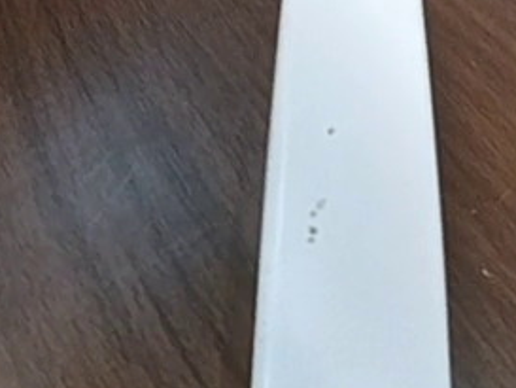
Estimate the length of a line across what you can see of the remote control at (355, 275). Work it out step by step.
True size ≈ 2.8 cm
Endpoints: (258, 275), (445, 275)
Apparent size = 445 − 258 = 187 px
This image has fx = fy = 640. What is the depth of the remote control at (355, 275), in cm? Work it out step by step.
Distance = focal length × true size ÷ apparent size = 640 × 2.8 ÷ 187 = 9.6 cm
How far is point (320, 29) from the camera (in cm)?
11.9
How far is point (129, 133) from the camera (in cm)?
12.9
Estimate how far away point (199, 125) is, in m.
0.133
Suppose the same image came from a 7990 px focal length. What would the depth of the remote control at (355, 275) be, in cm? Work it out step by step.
Distance = focal length × true size ÷ apparent size = 7990 × 2.8 ÷ 187 = 119.6 cm
